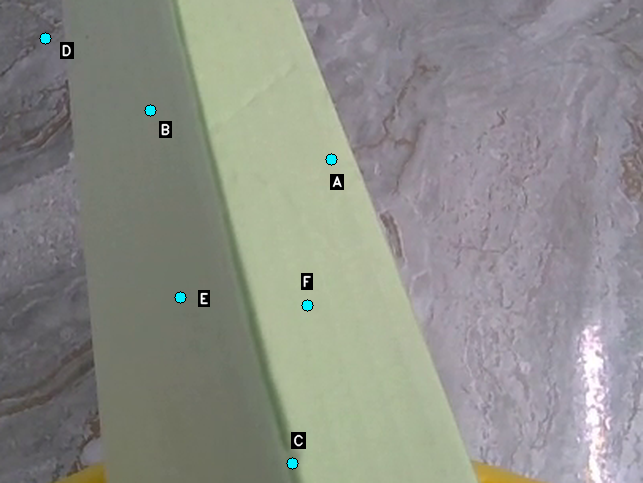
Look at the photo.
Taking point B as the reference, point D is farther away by 24.8 centimetres.
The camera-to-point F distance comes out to 7.1 centimetres.
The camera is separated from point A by 8.6 centimetres.
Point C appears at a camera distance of 6.0 centimetres.
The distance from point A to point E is 2.9 centimetres.
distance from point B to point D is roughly 29.3 centimetres
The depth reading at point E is 7.1 centimetres.
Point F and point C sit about 1.8 centimetres from each other.
